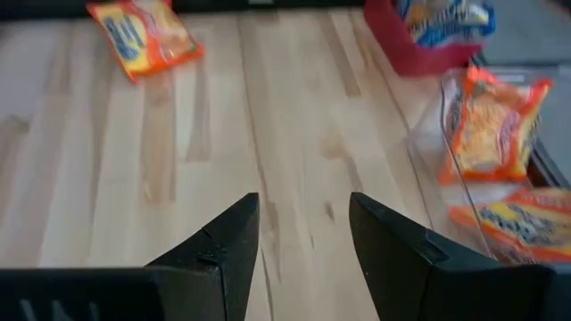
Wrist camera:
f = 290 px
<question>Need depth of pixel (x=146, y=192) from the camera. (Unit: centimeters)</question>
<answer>32.8 centimeters or so.</answer>
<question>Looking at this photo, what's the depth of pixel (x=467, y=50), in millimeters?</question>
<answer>Pixel (x=467, y=50) sits about 403 millimeters away.</answer>
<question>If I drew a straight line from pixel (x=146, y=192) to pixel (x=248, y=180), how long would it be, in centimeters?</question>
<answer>11.5 centimeters</answer>
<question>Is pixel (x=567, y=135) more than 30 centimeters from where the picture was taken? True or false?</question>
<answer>true</answer>
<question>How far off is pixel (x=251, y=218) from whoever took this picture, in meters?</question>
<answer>0.086 meters from the camera.</answer>
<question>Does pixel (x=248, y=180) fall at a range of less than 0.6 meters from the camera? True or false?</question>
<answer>true</answer>
